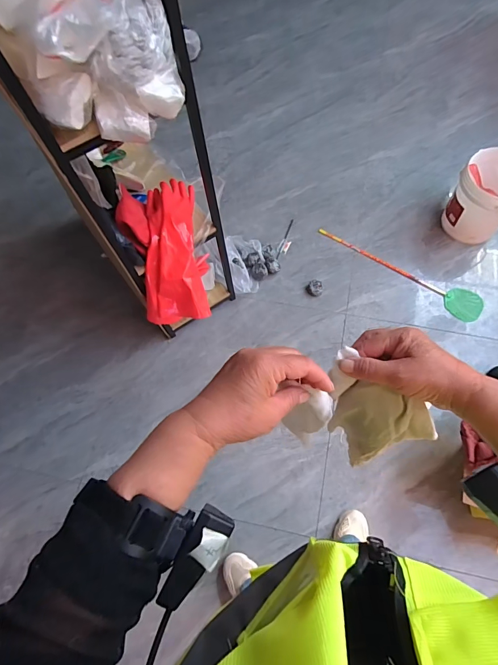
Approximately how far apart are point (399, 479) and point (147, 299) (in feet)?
3.202

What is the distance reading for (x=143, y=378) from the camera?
4.403ft

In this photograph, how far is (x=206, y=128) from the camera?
5.936 ft

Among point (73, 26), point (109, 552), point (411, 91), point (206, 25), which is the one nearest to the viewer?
point (109, 552)

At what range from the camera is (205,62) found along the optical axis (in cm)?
196.2

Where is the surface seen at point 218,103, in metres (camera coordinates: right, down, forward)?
(-0.149, -1.154, 1.891)

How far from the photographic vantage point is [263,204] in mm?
1637

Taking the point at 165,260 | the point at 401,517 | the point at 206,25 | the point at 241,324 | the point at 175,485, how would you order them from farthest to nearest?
1. the point at 206,25
2. the point at 241,324
3. the point at 401,517
4. the point at 165,260
5. the point at 175,485

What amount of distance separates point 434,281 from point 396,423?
49.95 inches

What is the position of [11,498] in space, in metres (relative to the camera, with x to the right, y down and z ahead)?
(-0.795, 0.560, 1.222)

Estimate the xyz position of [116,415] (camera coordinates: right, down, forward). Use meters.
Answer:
(-0.476, 0.301, 1.316)

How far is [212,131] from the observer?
1.803 m

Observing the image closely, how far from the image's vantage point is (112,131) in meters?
0.654

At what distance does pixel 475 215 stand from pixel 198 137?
1.111m

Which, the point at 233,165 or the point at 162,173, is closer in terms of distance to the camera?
the point at 162,173

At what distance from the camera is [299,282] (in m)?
1.459

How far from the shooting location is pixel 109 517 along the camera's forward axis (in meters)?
0.238

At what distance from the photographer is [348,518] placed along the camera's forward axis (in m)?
1.068

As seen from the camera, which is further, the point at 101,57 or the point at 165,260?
the point at 165,260

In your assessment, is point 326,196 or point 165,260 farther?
point 326,196

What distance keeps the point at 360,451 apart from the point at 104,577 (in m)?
0.289

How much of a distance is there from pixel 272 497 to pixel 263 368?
100.5 cm

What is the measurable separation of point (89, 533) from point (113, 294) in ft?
4.726
